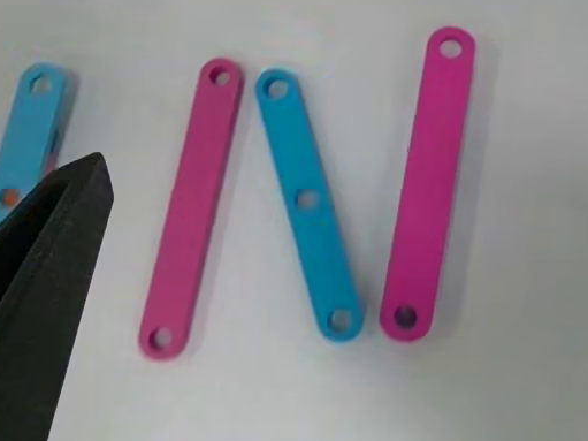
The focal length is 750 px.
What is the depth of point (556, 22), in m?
0.323
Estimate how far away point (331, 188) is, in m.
0.309
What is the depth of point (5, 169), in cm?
31.1
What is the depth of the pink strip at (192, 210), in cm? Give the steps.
True size ≈ 12.8 cm
Endpoints: (158, 359), (227, 60)
Apparent size = sqrt((227 - 158)^2 + (359 - 60)^2) = 307 px
Depth = focal length * true size / apparent size = 750 * 12.8 / 307 = 31.3 cm
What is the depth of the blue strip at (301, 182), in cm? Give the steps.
True size ≈ 11.9 cm
Endpoints: (269, 69), (347, 339)
Apparent size = sqrt((347 - 269)^2 + (339 - 69)^2) = 281 px
Depth = focal length * true size / apparent size = 750 * 11.9 / 281 = 31.8 cm
